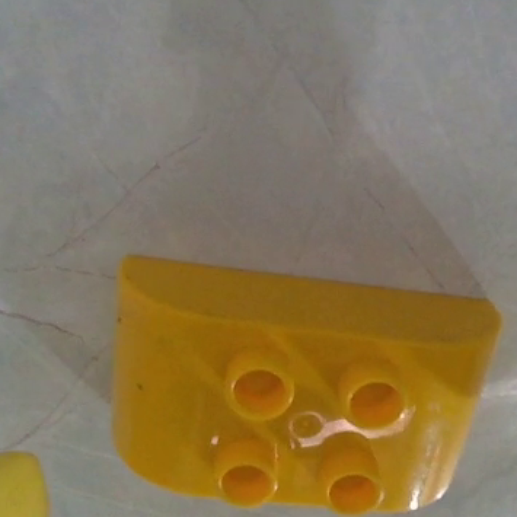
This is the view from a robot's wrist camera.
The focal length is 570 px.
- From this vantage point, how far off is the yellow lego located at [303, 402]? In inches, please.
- Close to 3 inches.
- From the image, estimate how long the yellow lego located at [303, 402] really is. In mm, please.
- Roughly 57 millimeters.
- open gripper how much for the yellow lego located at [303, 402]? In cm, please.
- Something like 4 centimeters.
